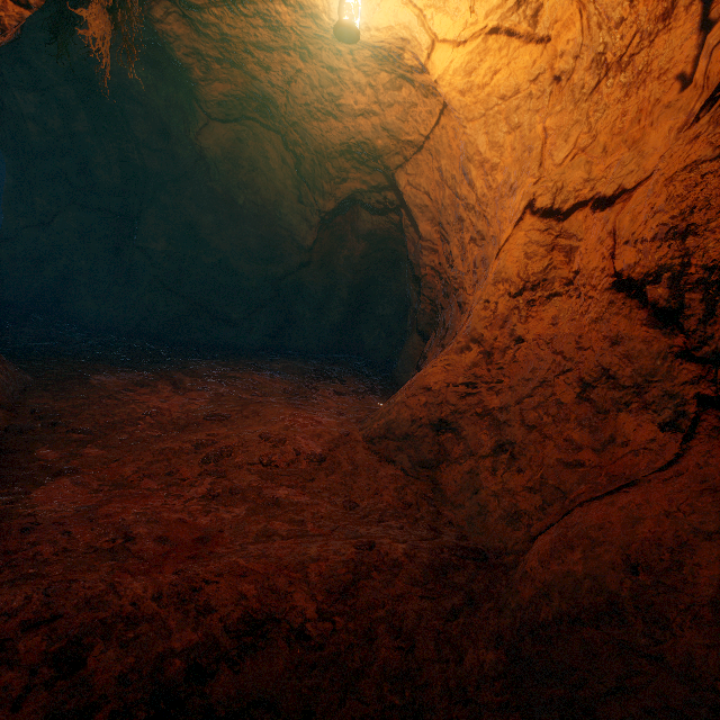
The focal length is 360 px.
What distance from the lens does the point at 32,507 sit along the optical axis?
1.96 metres

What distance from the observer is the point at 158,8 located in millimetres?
4727

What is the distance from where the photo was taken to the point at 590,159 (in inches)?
106

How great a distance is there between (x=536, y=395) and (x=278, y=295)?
277 inches

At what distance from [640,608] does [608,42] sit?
11.5ft

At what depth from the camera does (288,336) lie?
8711 millimetres

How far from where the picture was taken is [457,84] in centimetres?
383

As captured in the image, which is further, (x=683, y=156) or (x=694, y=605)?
(x=683, y=156)

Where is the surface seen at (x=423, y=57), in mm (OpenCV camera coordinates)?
(710, -3376, 4023)

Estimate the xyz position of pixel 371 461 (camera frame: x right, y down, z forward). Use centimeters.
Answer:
(11, 95, 336)

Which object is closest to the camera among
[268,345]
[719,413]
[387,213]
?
[719,413]

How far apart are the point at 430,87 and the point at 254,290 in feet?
17.9

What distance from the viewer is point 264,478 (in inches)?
111

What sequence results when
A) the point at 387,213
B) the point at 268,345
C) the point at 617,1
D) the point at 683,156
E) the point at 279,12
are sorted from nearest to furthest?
1. the point at 683,156
2. the point at 617,1
3. the point at 279,12
4. the point at 387,213
5. the point at 268,345

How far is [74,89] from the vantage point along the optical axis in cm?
682

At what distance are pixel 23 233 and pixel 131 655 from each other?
31.4 feet

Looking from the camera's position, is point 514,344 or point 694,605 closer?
point 694,605

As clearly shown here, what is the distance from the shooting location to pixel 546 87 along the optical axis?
129 inches

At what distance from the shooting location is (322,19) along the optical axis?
4.12 metres

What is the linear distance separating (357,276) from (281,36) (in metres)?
4.43

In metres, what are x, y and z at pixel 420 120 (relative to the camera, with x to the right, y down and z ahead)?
(0.86, -3.41, 5.14)

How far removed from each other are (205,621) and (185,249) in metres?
8.17

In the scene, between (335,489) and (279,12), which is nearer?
(335,489)
